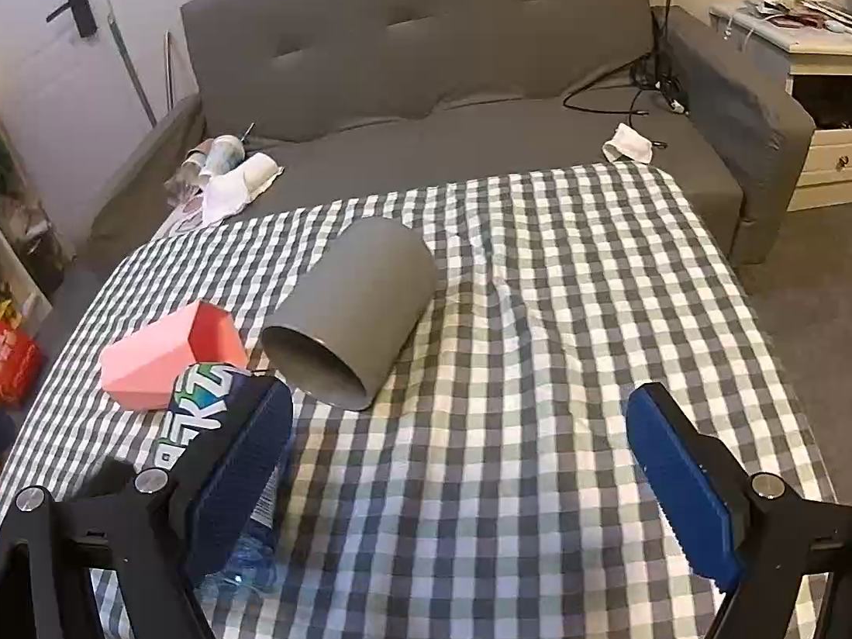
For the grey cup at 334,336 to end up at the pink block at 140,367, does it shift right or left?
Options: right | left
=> left
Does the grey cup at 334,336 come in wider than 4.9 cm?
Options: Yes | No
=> Yes
